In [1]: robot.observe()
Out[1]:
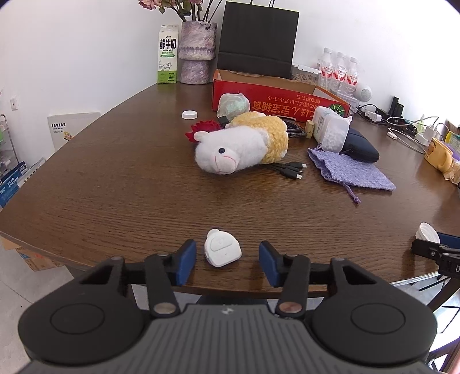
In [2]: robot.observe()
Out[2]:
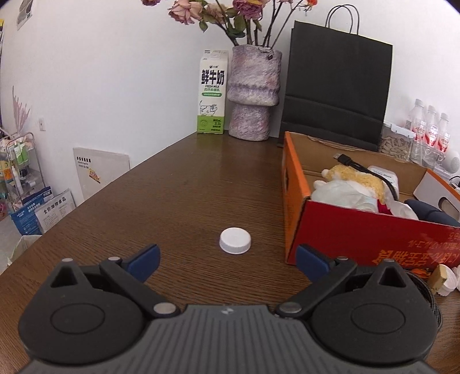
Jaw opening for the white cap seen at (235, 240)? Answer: Measured across, the white cap seen at (235, 240) comes to 3.0 cm.
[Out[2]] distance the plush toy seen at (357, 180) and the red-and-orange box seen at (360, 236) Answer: The straight-line distance between the plush toy seen at (357, 180) and the red-and-orange box seen at (360, 236) is 11.7 cm.
